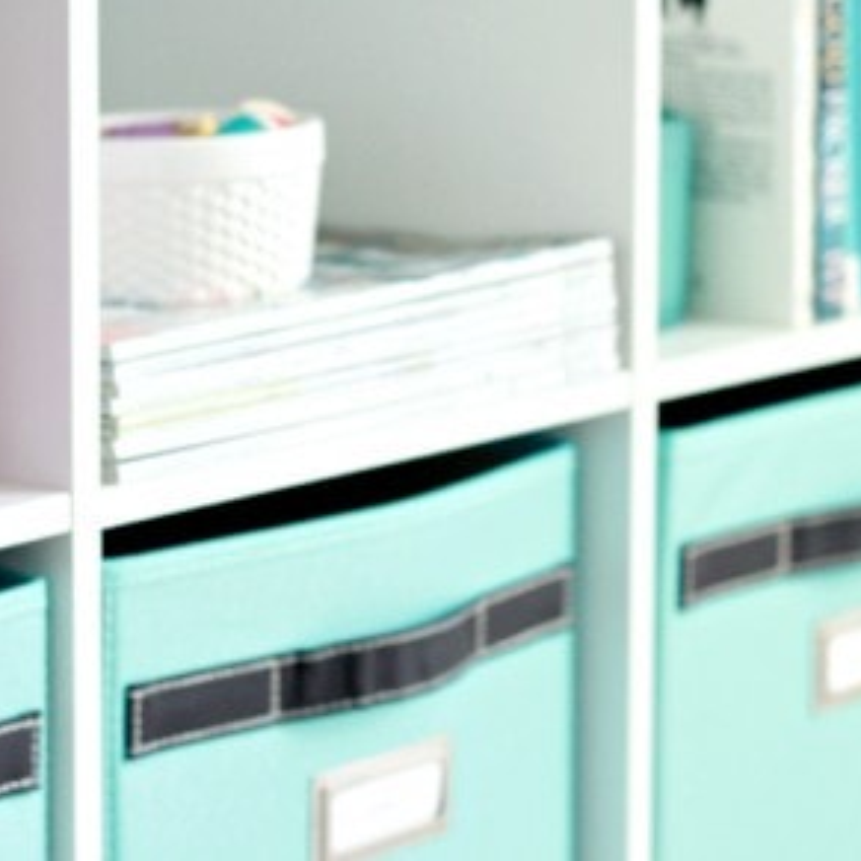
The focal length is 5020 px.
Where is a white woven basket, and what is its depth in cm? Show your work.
Pixel: (208, 214)
Endpoints: (105, 235), (321, 190)
Span in the image = √((321 - 105)² + (235 - 190)²) = 221 px
True span ≈ 7.7 cm
Distance from the camera = focal length · true span / span in the image = 5020 · 7.7 / 221 = 174.9 cm
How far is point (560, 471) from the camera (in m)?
1.823
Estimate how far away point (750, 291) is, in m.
1.939
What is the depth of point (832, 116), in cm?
194.5
